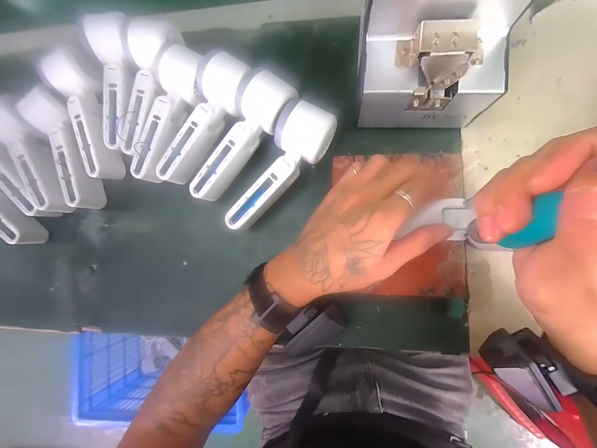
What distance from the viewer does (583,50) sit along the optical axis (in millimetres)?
292

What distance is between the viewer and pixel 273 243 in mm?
323

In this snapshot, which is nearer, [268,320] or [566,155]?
[566,155]

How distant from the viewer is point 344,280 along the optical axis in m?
0.227

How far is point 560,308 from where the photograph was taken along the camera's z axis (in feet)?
0.463

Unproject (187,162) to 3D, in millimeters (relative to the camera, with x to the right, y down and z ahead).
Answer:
(-138, -76, 327)

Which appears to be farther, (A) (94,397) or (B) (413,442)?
(A) (94,397)

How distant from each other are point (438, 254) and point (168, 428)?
1.040 feet

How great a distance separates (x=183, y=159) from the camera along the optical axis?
0.315 metres

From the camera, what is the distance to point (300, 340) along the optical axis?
0.263m

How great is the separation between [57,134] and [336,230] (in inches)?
14.15

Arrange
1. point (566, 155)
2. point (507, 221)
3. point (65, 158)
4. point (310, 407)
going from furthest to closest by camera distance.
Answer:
point (310, 407) > point (65, 158) > point (507, 221) > point (566, 155)

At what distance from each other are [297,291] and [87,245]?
30.3cm

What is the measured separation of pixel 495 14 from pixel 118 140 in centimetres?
41.0

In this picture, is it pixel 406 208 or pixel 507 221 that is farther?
pixel 406 208

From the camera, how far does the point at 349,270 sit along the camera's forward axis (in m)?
0.221

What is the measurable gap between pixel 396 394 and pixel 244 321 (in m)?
0.288

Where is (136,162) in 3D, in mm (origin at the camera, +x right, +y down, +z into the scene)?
(-196, -75, 319)

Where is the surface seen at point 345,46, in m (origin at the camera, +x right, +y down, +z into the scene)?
(0.059, -0.222, 0.326)

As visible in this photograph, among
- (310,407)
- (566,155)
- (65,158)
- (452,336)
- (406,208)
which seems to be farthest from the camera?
(310,407)

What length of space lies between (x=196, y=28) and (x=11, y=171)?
29.8 centimetres

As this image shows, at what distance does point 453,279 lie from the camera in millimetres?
256

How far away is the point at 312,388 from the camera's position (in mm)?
403
